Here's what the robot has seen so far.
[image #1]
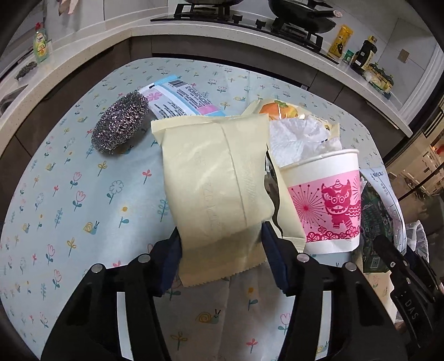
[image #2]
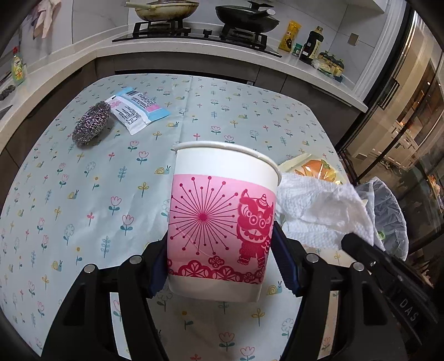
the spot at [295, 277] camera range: 0.065 m
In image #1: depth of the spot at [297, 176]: 0.128 m
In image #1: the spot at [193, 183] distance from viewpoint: 0.107 m
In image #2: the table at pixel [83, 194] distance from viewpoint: 0.167 m
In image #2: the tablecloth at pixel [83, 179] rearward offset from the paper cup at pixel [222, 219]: 0.096 m
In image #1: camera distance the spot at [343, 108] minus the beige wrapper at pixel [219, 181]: 0.396 m
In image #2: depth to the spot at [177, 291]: 0.076 m
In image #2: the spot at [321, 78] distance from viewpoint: 0.554 m
